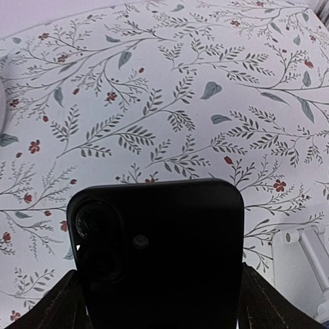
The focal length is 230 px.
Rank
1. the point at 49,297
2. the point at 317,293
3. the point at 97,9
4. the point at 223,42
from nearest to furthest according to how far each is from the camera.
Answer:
the point at 49,297 → the point at 317,293 → the point at 223,42 → the point at 97,9

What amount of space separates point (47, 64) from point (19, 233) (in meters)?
0.23

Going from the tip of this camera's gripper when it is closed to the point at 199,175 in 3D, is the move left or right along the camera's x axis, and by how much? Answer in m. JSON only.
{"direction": "right", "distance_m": 0.036}

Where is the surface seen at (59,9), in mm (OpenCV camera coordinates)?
(-168, -252, 294)

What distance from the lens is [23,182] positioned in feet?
0.75

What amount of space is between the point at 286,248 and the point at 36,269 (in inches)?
10.18

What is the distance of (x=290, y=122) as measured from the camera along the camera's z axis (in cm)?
25.2

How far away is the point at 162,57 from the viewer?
0.28m

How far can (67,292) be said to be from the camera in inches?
2.94

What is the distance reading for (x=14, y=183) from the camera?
22.9 cm

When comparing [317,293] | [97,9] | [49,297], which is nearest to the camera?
[49,297]

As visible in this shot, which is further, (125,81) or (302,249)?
(125,81)

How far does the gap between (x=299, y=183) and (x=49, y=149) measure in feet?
0.93

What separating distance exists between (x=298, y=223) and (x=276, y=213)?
0.104ft

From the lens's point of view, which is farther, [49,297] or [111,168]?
[111,168]

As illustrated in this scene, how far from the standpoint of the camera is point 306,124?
25.1cm

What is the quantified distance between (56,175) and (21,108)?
0.11 m

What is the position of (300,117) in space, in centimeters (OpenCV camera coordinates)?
(17.0, -5.8, 25.4)

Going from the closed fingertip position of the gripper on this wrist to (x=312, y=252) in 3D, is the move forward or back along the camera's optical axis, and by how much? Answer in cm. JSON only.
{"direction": "forward", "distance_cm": 7.8}

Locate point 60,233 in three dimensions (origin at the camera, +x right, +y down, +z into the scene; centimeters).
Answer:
(-10.5, 7.0, 21.5)

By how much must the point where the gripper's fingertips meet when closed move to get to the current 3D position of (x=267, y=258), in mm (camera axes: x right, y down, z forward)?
(106, 43, 114)

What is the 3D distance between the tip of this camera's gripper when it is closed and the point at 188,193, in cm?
4.3

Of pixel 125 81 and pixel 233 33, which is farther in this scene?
pixel 233 33

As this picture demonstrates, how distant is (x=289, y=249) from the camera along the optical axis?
205 millimetres

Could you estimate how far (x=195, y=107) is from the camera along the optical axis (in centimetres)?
25.5

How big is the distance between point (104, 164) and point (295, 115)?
0.769 ft

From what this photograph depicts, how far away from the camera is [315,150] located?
241 mm
